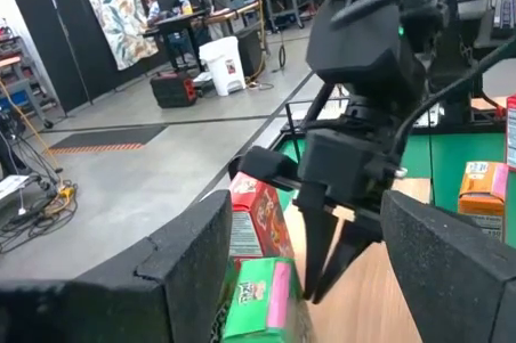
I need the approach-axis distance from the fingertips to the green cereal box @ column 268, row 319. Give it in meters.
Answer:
roughly 0.083 m
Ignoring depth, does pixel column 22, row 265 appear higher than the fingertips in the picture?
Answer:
no
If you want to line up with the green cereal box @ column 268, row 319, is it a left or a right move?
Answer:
left
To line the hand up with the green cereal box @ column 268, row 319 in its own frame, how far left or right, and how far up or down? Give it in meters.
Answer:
left 0.014 m, then down 0.130 m
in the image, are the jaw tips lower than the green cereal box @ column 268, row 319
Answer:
no
